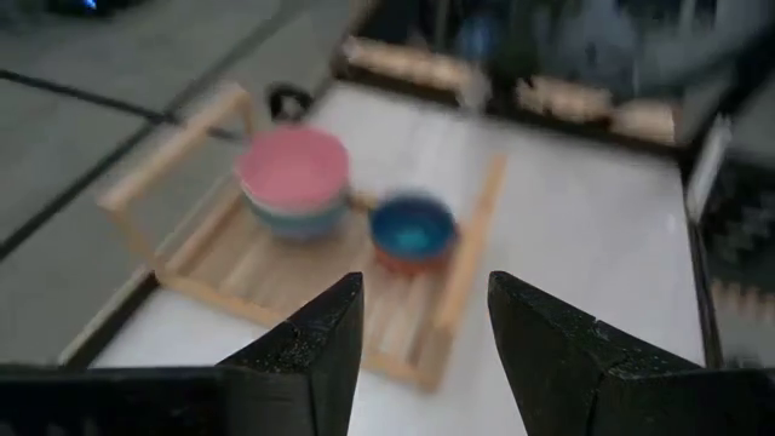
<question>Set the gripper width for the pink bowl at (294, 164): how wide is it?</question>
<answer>For the pink bowl at (294, 164), the width is 14.6cm.</answer>
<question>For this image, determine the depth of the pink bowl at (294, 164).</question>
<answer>Looking through the camera, the pink bowl at (294, 164) is about 56.9cm away.</answer>
